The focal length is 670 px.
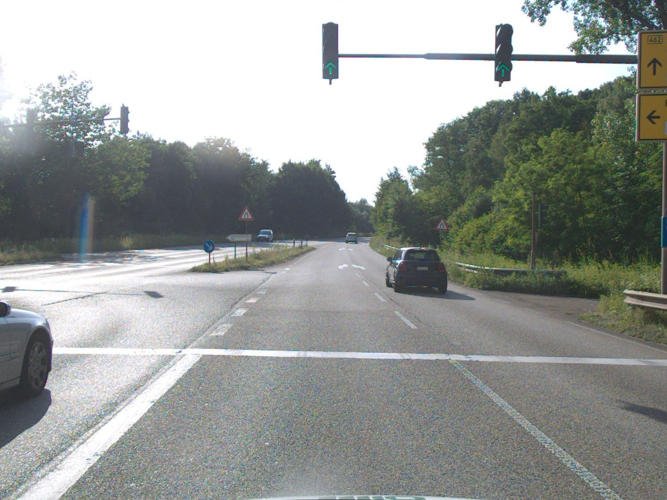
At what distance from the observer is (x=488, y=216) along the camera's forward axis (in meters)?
58.5

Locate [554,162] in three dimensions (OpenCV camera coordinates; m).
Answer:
(12.87, -4.84, 39.14)

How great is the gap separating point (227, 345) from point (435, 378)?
11.3 feet

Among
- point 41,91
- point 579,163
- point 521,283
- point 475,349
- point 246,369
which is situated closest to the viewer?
point 246,369

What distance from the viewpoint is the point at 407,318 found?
14.2 meters

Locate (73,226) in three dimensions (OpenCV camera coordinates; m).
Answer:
(-23.88, -2.03, 61.88)

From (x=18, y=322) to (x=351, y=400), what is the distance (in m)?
3.24

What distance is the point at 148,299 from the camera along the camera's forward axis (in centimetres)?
1730

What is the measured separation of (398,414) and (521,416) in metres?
1.10

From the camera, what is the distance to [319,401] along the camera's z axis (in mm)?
6632

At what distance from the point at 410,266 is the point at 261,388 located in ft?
47.1

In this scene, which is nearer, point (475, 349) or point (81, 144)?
point (475, 349)

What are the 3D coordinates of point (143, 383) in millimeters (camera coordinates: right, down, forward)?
(-2032, 1369, 7224)

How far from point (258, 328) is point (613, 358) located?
5.82 meters

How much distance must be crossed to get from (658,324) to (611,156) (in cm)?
3054

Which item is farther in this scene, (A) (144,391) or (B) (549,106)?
(B) (549,106)

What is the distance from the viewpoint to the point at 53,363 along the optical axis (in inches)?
280

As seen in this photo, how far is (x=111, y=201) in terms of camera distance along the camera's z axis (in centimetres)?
5981

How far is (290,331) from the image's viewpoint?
11.8 metres

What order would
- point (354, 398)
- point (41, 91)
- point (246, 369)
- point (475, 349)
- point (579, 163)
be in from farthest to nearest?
1. point (41, 91)
2. point (579, 163)
3. point (475, 349)
4. point (246, 369)
5. point (354, 398)

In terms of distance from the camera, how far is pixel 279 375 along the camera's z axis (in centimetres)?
785

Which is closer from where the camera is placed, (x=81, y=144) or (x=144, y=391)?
(x=144, y=391)

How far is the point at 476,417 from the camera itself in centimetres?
608
